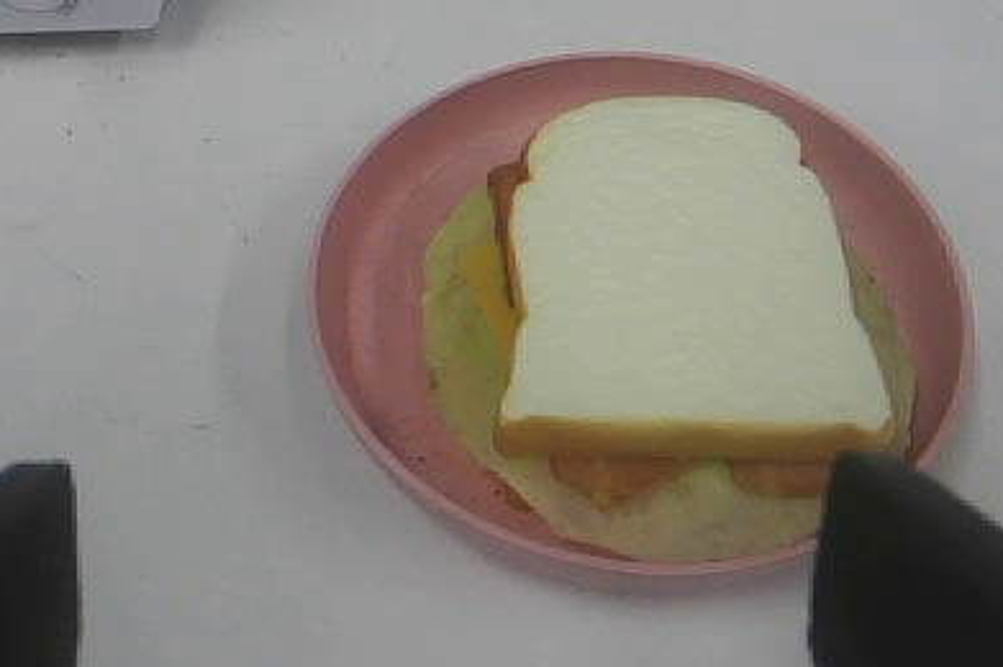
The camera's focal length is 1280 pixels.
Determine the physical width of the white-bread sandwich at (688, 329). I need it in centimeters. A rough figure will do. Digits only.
10
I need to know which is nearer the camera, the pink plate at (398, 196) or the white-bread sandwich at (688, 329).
white-bread sandwich
